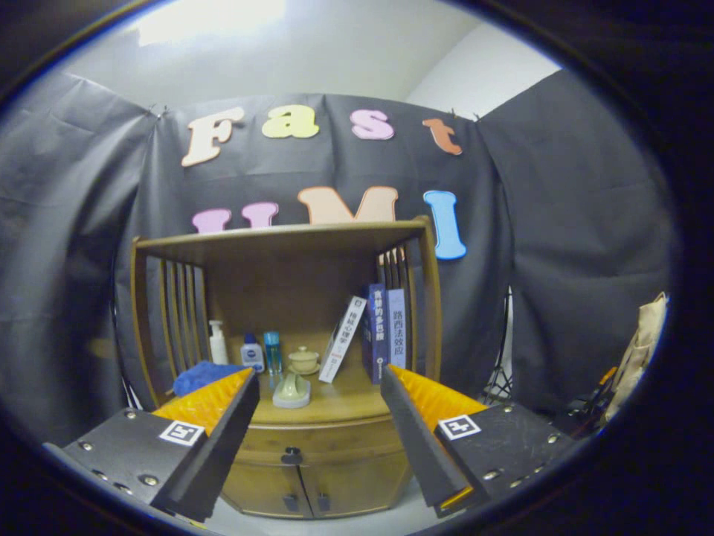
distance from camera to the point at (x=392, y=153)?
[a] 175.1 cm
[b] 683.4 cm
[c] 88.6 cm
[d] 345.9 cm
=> c
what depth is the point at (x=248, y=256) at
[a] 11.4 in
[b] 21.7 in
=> b
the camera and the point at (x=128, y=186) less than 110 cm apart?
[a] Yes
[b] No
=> a
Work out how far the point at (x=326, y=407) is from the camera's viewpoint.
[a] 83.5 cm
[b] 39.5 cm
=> b
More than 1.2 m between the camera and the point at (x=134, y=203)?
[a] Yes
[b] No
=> b
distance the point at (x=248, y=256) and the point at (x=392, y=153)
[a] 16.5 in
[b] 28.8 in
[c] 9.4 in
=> b
